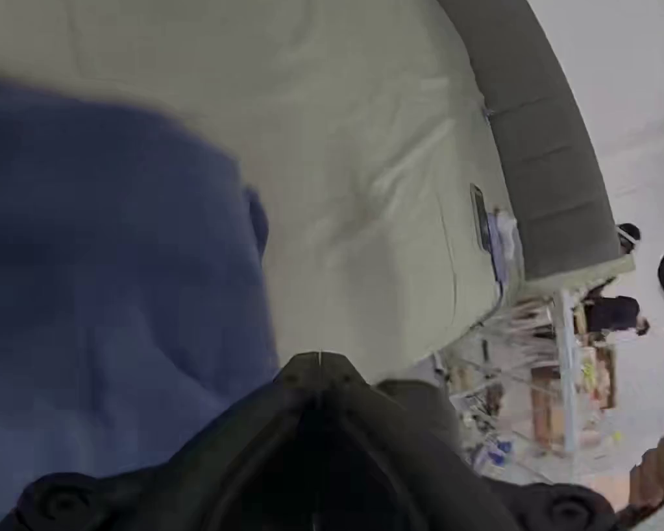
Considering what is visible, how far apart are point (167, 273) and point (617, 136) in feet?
11.15

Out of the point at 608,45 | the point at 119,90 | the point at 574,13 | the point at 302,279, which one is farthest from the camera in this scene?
the point at 608,45

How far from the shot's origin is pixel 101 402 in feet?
0.42

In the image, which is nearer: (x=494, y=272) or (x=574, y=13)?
(x=494, y=272)

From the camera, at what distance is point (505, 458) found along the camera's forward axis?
1.71 metres

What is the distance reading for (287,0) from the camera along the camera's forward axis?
29.7cm

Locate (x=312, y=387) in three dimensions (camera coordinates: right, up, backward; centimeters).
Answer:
(-0.5, -3.2, -9.3)

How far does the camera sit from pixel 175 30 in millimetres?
189

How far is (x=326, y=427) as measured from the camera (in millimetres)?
89

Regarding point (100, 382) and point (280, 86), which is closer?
point (100, 382)

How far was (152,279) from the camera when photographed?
0.523ft

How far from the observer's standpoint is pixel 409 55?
1.872ft

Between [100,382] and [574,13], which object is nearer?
[100,382]

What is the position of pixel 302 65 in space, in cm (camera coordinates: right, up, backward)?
(-2.7, 18.2, -30.0)

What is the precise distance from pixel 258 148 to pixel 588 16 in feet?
6.92

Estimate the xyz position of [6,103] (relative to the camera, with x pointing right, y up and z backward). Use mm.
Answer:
(-143, 63, -107)

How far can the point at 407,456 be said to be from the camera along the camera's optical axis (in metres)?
0.07

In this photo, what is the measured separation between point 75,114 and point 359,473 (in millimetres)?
181

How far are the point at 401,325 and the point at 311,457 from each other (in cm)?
30.5

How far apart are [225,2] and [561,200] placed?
0.95m

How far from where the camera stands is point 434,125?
0.59 metres

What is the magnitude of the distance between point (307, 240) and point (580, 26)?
213.4 centimetres

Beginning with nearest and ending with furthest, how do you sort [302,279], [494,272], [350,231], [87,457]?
1. [87,457]
2. [302,279]
3. [350,231]
4. [494,272]
